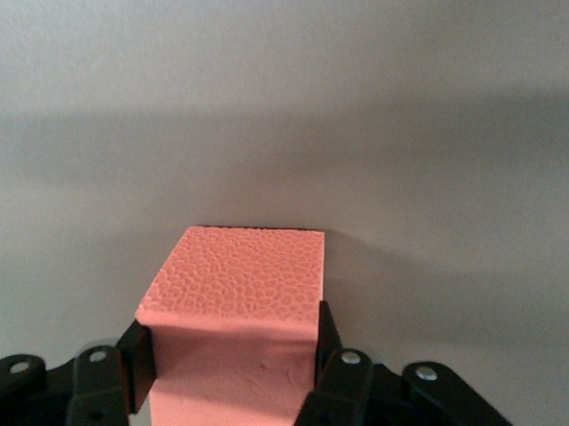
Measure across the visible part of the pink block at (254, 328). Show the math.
Real span: about 5.3 cm
Edge pixels: (145, 325), (316, 331)
Apparent span = sqrt((316 - 145)^2 + (331 - 325)^2) = 171 px
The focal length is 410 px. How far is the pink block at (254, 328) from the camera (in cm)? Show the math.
Distance from the camera = focal length * real span / apparent span = 410 * 5.3 / 171 = 12.7 cm
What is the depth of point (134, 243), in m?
0.184
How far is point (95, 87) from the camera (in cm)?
16.2
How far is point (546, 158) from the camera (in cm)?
15.0
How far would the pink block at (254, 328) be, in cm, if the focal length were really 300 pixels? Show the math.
Distance from the camera = focal length * real span / apparent span = 300 * 5.3 / 171 = 9.3 cm
